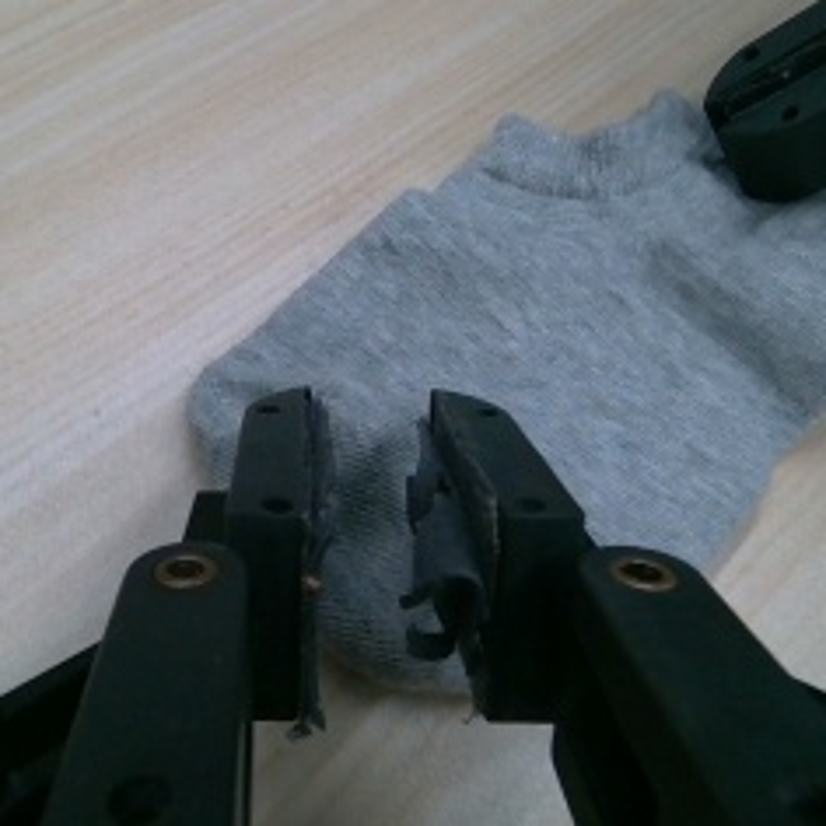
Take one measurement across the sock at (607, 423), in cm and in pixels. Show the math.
Physical size ≈ 8.4 cm
Edges: (407, 195), (723, 555)
Apparent size = √((723 - 407)² + (555 - 195)²) = 479 px
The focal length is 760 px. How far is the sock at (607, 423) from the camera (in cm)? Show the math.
Distance = focal length · physical size / apparent size = 760 · 8.4 / 479 = 13.3 cm
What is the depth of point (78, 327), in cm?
12.9
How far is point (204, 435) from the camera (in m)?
0.120
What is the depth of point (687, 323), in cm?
14.3
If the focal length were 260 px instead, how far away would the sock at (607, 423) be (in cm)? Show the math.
Distance = focal length · physical size / apparent size = 260 · 8.4 / 479 = 4.6 cm
